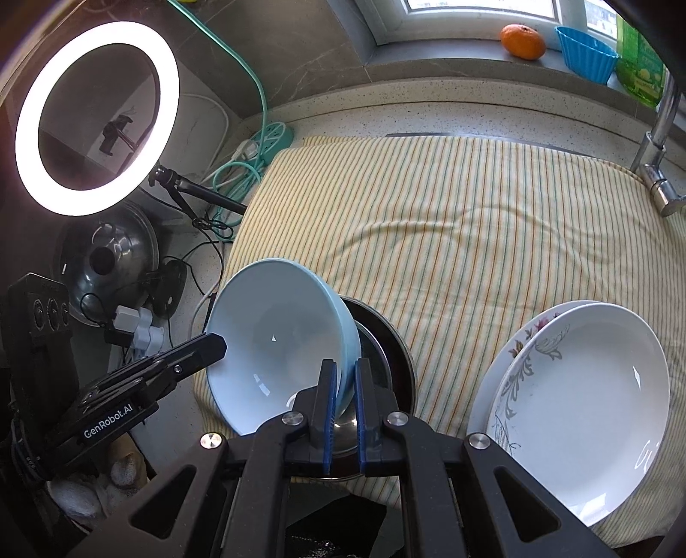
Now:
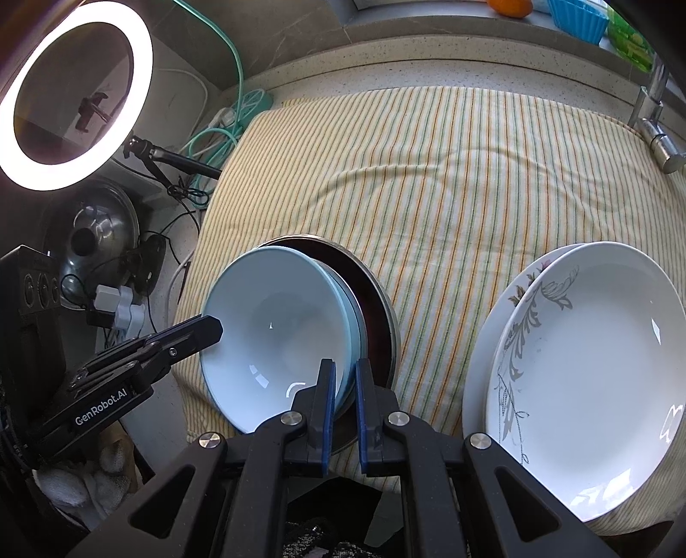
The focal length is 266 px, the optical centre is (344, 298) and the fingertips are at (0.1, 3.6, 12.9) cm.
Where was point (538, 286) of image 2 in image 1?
[533, 344]
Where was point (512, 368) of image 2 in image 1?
[508, 409]
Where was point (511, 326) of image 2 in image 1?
[508, 378]
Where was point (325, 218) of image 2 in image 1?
[350, 268]
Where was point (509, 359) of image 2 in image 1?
[505, 403]
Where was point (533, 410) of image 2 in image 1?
[524, 442]
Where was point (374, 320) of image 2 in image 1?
[397, 365]
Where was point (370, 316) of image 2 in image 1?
[394, 362]
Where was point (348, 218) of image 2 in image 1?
[372, 270]
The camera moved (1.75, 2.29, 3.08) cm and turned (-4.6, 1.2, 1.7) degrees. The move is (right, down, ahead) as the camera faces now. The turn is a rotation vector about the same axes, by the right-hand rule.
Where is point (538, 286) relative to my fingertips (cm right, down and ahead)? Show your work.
Same point in image 1: (533, 344)
Lens distortion: too large to triangulate
Estimated depth ~ 11.8 cm
Right of the camera ~ 10.7 cm
Down from the camera ~ -0.6 cm
Offset = (right, down, depth) - fingertips = (10.7, -0.6, 11.8) - (0.1, 3.6, 12.9) = (10.6, -4.2, -1.1) cm
If I closed now, would that point be between the fingertips? no
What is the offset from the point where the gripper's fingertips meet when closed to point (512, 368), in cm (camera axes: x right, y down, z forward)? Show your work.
Same point in image 1: (508, 409)
Lens distortion: too large to triangulate
Estimated depth ~ 12.9 cm
Right of the camera ~ 9.8 cm
Down from the camera ~ 4.1 cm
Offset = (right, down, depth) - fingertips = (9.8, 4.1, 12.9) - (0.1, 3.6, 12.9) = (9.7, 0.5, 0.0) cm
If I closed now, would that point be between the fingertips? no
